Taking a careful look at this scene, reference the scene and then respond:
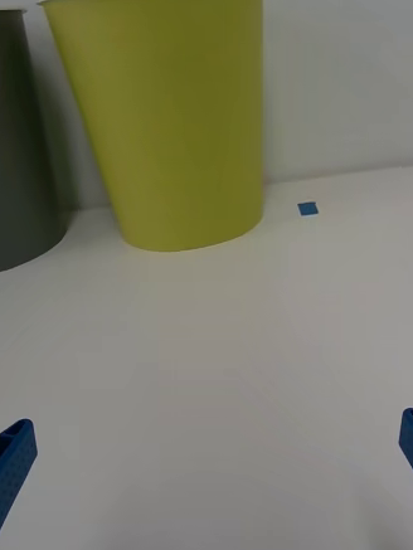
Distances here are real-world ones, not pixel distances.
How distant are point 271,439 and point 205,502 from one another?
48 mm

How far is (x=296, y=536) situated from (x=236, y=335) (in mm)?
157

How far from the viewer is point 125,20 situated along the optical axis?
0.384 metres

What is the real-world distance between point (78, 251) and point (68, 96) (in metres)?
0.195

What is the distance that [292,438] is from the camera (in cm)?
25.4

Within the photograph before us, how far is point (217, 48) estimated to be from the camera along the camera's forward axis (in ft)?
1.337

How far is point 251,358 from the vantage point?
32.0 cm

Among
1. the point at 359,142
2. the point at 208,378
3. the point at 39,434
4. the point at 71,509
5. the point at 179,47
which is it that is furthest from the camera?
the point at 359,142

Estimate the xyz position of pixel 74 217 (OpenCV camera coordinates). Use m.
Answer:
(-0.167, -0.074, 0.634)

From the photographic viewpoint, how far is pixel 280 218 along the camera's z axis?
1.743 feet

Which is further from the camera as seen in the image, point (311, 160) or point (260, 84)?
point (311, 160)

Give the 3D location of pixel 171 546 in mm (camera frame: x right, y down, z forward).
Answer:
(-15, 118, 210)

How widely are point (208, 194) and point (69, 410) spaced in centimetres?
24.4

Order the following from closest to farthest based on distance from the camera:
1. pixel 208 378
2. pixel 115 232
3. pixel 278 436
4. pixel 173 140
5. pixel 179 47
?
pixel 278 436 → pixel 208 378 → pixel 179 47 → pixel 173 140 → pixel 115 232

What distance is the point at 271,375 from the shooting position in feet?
0.990

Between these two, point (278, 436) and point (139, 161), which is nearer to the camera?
point (278, 436)

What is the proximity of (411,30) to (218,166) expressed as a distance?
11.81 inches

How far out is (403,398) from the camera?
26.8cm

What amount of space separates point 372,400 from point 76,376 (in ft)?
0.617

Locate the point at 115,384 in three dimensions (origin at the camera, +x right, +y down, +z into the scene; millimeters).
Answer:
(-58, 70, 316)

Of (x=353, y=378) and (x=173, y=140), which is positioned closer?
(x=353, y=378)

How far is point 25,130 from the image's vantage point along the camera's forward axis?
48.6 cm

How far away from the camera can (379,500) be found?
0.704ft
